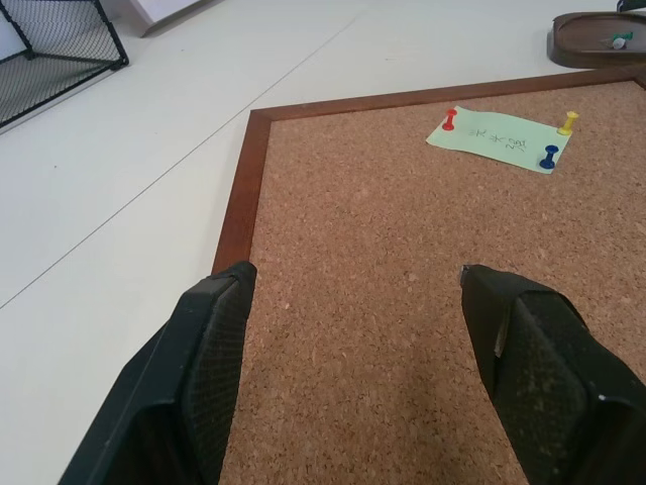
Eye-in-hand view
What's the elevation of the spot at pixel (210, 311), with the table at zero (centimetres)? Relative to the table, the height of the spot at pixel (210, 311) is 9.8 centimetres.
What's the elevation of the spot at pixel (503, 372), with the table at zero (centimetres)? Measured up from the table, the spot at pixel (503, 372) is at 7.7 centimetres.
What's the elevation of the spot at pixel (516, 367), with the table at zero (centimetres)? Measured up from the table, the spot at pixel (516, 367) is at 8.3 centimetres.
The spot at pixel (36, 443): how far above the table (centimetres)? Relative to the table, the height of the spot at pixel (36, 443) is 0.0 centimetres.
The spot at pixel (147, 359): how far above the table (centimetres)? Relative to the table, the height of the spot at pixel (147, 359) is 10.0 centimetres.
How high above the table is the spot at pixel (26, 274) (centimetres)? The spot at pixel (26, 274) is 0.0 centimetres above the table.
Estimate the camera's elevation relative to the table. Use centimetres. The camera is 15.5 centimetres above the table.
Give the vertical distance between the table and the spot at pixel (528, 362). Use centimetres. The spot at pixel (528, 362) is 8.8 centimetres above the table.
